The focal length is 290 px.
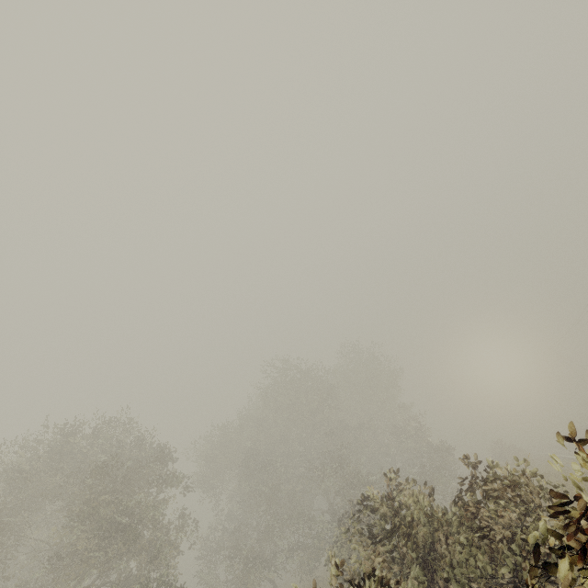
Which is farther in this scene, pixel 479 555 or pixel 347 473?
pixel 347 473

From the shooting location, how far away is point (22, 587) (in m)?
12.4

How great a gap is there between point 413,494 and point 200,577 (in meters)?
23.7

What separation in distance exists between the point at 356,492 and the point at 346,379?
1318 cm

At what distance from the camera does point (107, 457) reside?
14.3 metres

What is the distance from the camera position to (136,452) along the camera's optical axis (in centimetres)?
1614

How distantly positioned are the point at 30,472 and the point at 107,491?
3.20 m

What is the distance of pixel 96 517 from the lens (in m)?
12.3

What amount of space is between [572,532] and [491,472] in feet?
18.5

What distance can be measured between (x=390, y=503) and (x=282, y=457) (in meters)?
20.7

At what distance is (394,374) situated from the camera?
3266 cm

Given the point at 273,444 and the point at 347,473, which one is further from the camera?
the point at 273,444

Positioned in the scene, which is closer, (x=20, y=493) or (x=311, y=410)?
(x=20, y=493)

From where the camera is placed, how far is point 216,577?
2289 cm

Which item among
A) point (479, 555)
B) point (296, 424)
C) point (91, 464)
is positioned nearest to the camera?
point (479, 555)

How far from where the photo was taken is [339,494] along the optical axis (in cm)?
2356

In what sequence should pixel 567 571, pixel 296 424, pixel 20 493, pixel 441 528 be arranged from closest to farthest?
1. pixel 567 571
2. pixel 441 528
3. pixel 20 493
4. pixel 296 424

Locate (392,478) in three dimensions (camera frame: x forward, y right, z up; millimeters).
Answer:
(7730, 2597, -4844)

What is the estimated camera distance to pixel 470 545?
5.63 metres

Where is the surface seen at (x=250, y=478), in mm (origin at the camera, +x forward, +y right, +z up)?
(23172, -3440, -14519)

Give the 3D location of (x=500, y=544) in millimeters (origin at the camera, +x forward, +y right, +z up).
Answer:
(5219, 3661, -4444)

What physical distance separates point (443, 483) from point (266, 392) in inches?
660
